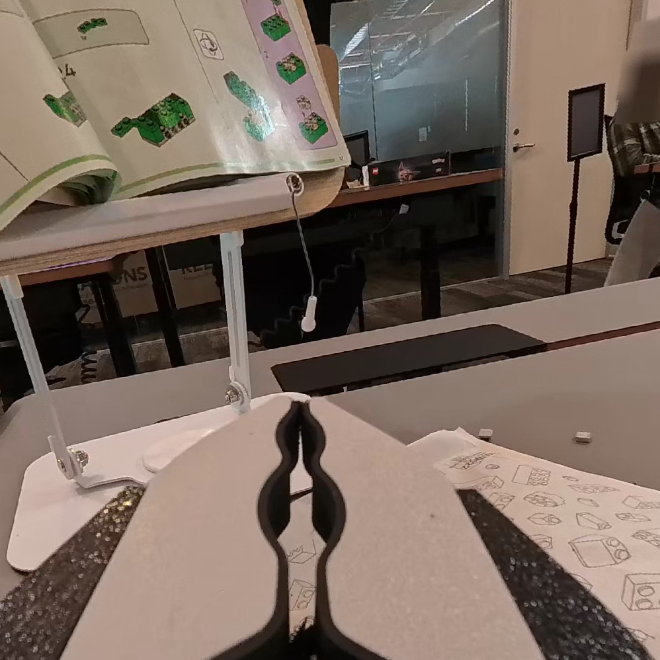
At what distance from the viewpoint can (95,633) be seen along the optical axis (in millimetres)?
61

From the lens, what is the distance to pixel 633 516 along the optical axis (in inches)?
8.42

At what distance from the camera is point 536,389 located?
42.0 cm

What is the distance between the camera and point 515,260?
446.4cm

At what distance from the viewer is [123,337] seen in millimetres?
1972

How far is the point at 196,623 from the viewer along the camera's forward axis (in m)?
0.06

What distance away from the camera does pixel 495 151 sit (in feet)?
14.13

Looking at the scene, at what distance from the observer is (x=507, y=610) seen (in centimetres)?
6.8
